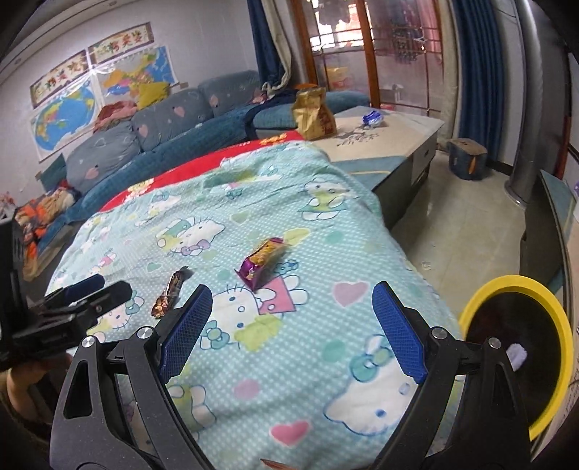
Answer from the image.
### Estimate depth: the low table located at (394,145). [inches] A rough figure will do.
The depth is 33 inches.

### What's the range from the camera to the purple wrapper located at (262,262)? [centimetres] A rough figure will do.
The camera is 24 centimetres from the purple wrapper located at (262,262).

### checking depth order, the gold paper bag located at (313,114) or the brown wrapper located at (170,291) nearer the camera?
It looks like the brown wrapper is nearer.

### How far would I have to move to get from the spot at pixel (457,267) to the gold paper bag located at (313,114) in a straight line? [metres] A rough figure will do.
That's roughly 0.96 metres.

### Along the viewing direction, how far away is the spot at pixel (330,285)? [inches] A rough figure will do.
The spot at pixel (330,285) sits about 9 inches away.

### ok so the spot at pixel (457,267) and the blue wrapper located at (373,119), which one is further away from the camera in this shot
The blue wrapper located at (373,119), by depth.

